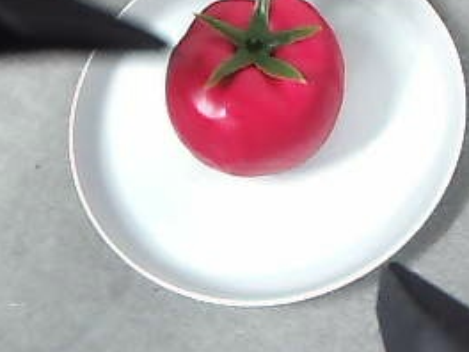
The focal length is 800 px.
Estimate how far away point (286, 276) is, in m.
0.347
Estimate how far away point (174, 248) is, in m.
0.371
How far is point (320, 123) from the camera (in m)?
0.333
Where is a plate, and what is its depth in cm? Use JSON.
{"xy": [349, 228], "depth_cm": 34.9}
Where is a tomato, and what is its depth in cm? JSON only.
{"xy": [254, 82], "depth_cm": 32.6}
